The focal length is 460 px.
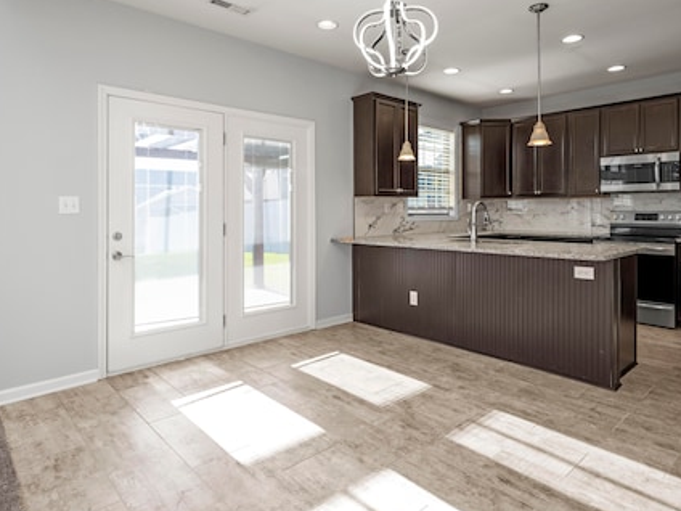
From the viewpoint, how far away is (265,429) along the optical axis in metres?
2.68

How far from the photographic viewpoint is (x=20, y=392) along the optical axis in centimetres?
317

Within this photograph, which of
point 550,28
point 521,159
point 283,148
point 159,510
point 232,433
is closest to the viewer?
point 159,510

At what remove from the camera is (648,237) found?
5.16 meters

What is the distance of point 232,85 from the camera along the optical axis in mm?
4006

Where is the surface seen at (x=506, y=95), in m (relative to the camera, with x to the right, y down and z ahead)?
(2.26, -2.17, 6.06)

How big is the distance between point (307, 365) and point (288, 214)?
4.95ft

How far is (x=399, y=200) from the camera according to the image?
560 cm

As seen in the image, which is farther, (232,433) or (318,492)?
(232,433)

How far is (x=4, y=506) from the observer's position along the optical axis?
206 cm

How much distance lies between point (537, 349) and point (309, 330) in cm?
220

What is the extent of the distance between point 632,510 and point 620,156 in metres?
4.37

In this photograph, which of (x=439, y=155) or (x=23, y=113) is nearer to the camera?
(x=23, y=113)

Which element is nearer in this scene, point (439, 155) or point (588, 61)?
point (588, 61)

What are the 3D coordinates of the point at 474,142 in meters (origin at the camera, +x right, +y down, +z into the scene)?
(1.86, -1.57, 6.22)

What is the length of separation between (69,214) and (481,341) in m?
3.32

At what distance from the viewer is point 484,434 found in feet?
8.40

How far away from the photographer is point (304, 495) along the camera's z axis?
2077 millimetres

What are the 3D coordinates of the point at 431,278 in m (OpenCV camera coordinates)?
(0.86, 0.21, 4.33)

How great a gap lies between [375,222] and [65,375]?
3.29 m

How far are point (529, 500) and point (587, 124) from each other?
4780 millimetres

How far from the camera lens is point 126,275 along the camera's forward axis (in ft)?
11.7

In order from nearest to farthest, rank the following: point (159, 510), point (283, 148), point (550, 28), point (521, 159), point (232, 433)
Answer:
point (159, 510), point (232, 433), point (550, 28), point (283, 148), point (521, 159)
